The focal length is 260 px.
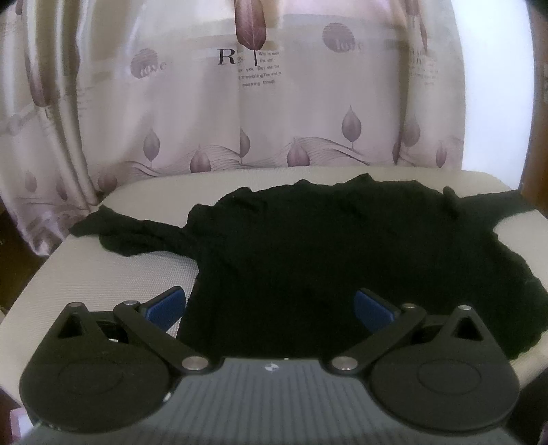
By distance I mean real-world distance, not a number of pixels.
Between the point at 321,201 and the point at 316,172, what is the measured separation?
0.635 feet

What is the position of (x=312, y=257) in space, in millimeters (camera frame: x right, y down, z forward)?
(58, 44, 363)

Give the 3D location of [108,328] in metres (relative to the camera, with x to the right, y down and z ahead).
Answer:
(-0.067, 0.041, 0.083)

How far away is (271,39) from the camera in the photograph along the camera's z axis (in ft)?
1.485

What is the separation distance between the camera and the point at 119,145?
585 mm

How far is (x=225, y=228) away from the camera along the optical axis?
417 millimetres

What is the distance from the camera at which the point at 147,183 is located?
64.9 cm

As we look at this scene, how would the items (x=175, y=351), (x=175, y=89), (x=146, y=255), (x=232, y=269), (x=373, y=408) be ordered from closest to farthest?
(x=373, y=408)
(x=175, y=351)
(x=232, y=269)
(x=146, y=255)
(x=175, y=89)

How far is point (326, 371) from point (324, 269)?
0.942 ft

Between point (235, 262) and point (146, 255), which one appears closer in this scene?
point (235, 262)

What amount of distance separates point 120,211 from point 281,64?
51.1 cm

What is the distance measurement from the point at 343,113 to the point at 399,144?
18.8 cm

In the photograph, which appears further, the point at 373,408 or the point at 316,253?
the point at 316,253

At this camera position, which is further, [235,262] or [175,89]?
[175,89]

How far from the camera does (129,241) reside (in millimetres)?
423

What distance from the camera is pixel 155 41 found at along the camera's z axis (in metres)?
0.458

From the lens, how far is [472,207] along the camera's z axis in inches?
16.98

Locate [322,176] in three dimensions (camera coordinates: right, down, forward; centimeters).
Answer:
(12.4, -12.4, 62.0)

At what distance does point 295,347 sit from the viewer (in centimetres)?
25.9

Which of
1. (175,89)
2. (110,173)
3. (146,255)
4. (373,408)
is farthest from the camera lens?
(110,173)

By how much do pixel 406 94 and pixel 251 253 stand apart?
0.570m

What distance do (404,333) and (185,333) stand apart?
255mm

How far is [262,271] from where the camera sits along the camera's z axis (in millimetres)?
343
